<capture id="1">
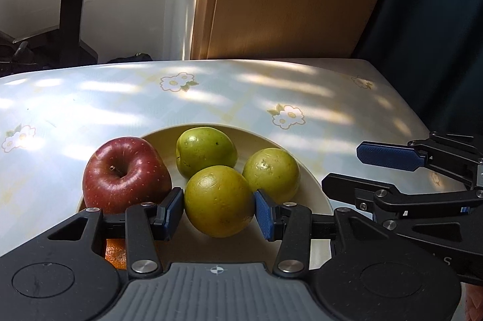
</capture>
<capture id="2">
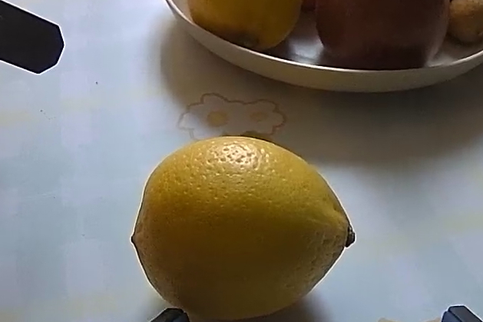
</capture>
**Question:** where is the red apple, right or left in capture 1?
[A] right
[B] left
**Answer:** [B] left

